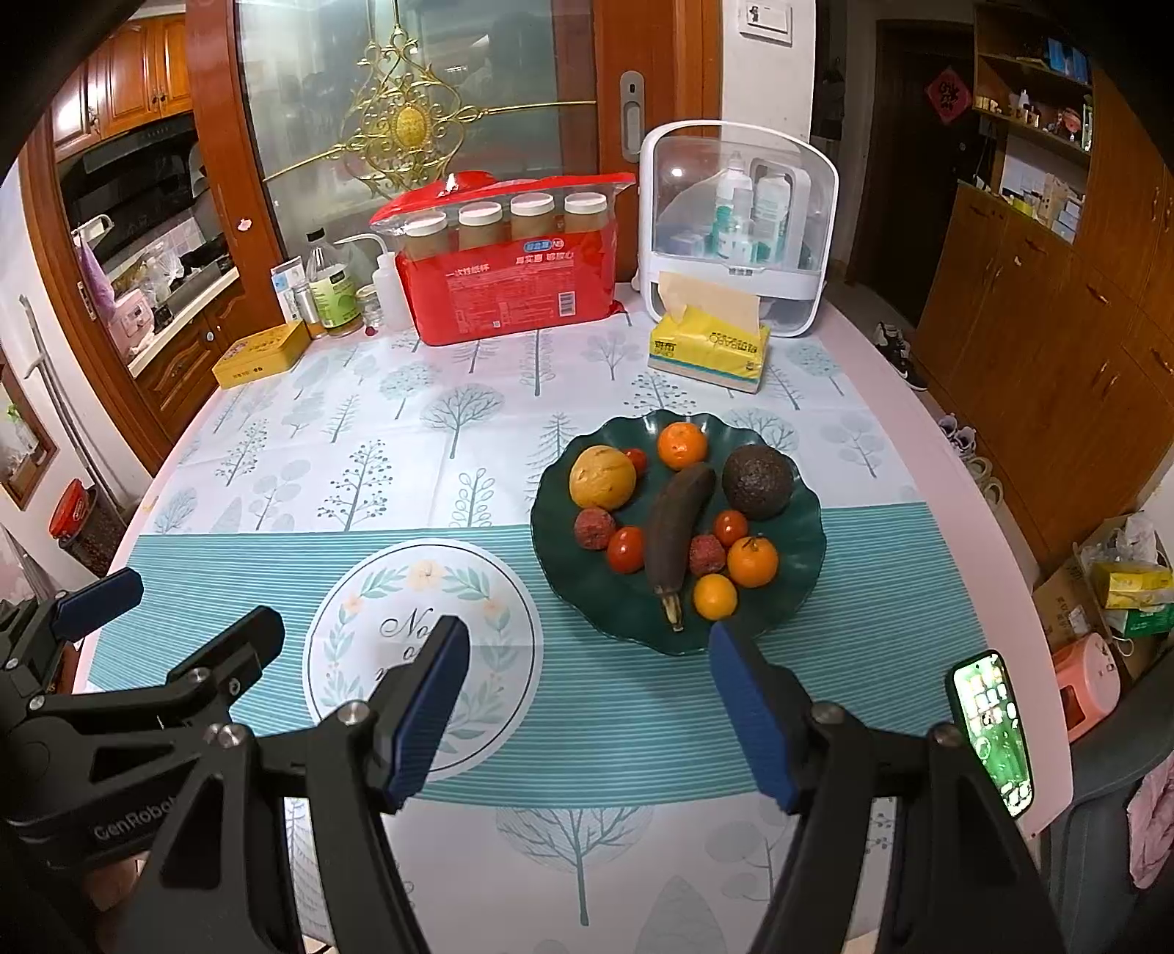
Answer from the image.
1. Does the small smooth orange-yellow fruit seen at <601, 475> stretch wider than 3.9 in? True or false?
False
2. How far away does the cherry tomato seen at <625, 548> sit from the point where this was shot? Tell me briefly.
12.7 in, roughly.
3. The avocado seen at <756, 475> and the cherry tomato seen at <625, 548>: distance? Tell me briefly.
Roughly 4.6 in.
